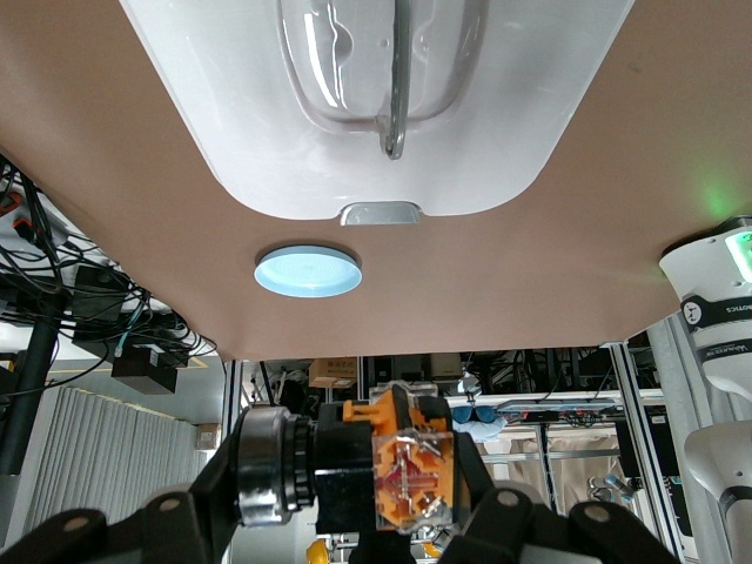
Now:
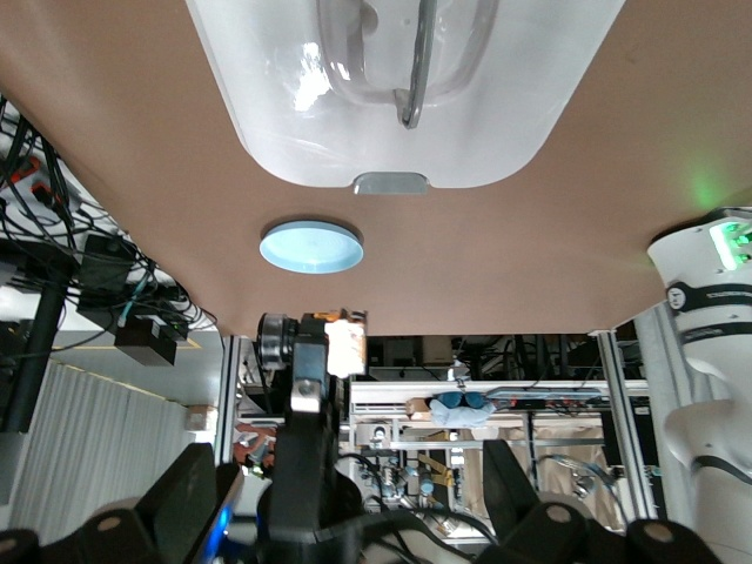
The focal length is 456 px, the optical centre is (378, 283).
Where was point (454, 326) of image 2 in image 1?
[461, 343]
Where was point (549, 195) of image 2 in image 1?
[553, 211]
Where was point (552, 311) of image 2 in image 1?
[562, 326]
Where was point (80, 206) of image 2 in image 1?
[67, 239]
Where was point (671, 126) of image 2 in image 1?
[681, 136]
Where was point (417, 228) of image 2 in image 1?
[417, 249]
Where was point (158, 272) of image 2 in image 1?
[152, 300]
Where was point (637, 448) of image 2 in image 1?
[655, 458]
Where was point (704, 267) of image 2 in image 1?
[721, 279]
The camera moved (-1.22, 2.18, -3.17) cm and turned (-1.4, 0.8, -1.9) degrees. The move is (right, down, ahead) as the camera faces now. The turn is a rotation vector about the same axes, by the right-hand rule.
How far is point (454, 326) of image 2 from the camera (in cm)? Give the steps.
In image 1: (461, 343)
Lens distortion: small
Without the rotation = (461, 343) rotated by (1.4, -0.8, 1.9) degrees = (452, 334)
Parallax in y = 334 - 326 = 8 px, too small to triangulate
Depth ≈ 130.6 cm
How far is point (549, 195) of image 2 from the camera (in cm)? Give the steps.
In image 1: (553, 211)
Lens distortion: small
Without the rotation = (553, 211) rotated by (1.4, -0.8, 1.9) degrees = (549, 206)
Parallax in y = 206 - 195 = 11 px
Pixels from centre = 206 - 283 = -77 px
Depth = (focal length × move down - pixels from centre × move ahead) / parallax = (456 × 2.18 - (-77) × (-3.17)) / 11 = (994.08 - 244.09) / 11 = 749.99 / 11 = 68.2 cm
